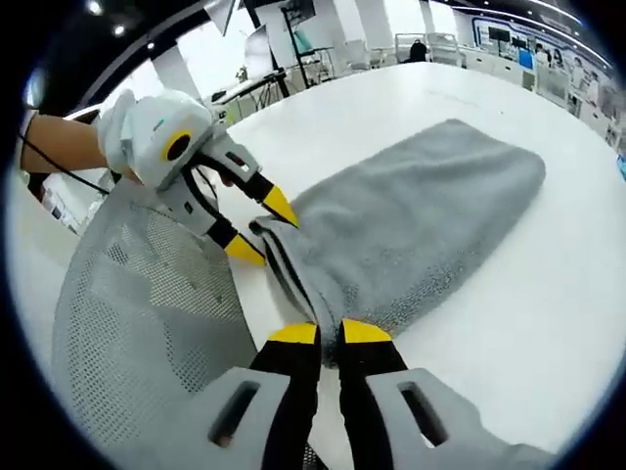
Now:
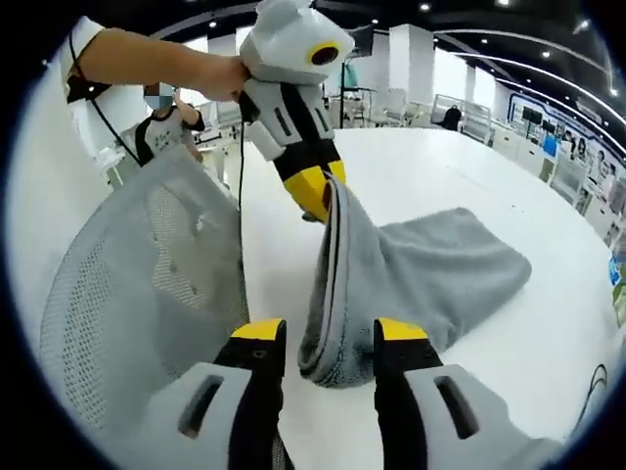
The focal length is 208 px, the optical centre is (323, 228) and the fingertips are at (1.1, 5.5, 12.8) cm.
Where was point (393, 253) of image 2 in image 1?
[385, 180]
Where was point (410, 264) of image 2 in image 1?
[408, 184]
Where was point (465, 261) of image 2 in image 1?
[472, 166]
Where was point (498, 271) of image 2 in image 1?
[511, 170]
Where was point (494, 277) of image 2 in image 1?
[509, 176]
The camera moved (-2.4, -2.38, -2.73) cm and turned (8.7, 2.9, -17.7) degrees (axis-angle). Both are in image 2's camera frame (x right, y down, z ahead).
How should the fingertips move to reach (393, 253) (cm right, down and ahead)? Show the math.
Same point in image 1: (385, 180)
Lens distortion: too large to triangulate
Estimated depth ~ 24.4 cm
Right of the camera ~ 8.6 cm
Down from the camera ~ 3.0 cm
From the fingertips = (right, down, depth) - fingertips = (8.6, 3.0, 24.4) - (1.1, 5.5, 12.8) = (7.5, -2.5, 11.6) cm
Would closing now pinch that exact spot? no
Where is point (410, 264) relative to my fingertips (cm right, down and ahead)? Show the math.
Same point in image 1: (408, 184)
Lens distortion: too large to triangulate
Estimated depth ~ 23.2 cm
Right of the camera ~ 10.4 cm
Down from the camera ~ 4.3 cm
From the fingertips = (right, down, depth) - fingertips = (10.4, 4.3, 23.2) - (1.1, 5.5, 12.8) = (9.3, -1.2, 10.4) cm
Would closing now pinch that exact spot? no
